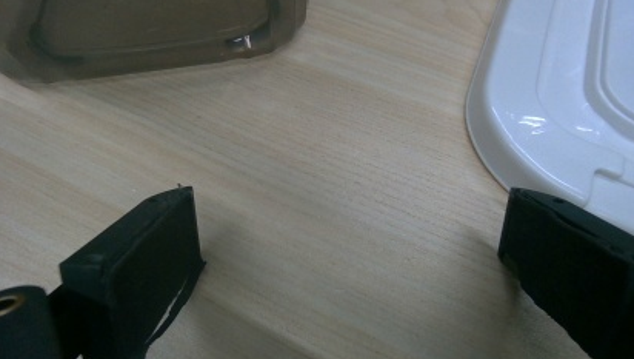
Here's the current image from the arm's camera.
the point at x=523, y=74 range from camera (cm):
11.7
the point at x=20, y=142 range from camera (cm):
12.1
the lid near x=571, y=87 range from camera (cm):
11.8
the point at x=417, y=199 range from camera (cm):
10.9
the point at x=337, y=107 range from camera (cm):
12.6
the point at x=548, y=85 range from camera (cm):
11.6
